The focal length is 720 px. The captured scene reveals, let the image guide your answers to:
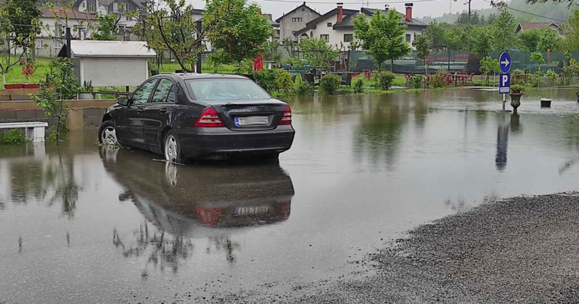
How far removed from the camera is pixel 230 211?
7.66m

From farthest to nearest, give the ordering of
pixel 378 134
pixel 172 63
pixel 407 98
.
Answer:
pixel 172 63, pixel 407 98, pixel 378 134

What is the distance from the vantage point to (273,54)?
64625 mm

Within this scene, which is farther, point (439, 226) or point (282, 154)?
point (282, 154)

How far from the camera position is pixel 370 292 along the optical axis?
498 centimetres

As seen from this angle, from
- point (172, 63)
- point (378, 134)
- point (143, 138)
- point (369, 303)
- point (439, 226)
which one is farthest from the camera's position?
point (172, 63)

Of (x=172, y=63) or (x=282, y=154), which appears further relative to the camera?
(x=172, y=63)

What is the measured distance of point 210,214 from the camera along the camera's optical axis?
7492mm

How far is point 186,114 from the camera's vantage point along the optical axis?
1041 centimetres

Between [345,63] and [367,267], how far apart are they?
171 ft

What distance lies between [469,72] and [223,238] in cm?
5062

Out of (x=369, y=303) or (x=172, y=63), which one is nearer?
(x=369, y=303)

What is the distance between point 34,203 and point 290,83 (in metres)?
22.9

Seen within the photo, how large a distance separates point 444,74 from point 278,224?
112 ft

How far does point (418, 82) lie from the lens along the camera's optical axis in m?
38.0

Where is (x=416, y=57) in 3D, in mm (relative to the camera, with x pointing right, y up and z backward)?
(10233, 7635, -58000)

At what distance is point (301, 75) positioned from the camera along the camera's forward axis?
36.1 meters

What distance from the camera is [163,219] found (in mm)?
7266

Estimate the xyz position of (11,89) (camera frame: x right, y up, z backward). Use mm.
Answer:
(-7977, 1790, -20609)

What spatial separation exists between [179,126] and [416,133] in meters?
6.70

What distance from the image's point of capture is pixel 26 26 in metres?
31.4

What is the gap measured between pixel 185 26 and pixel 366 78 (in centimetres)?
2678

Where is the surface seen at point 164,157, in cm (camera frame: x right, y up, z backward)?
(-196, -9, -1126)
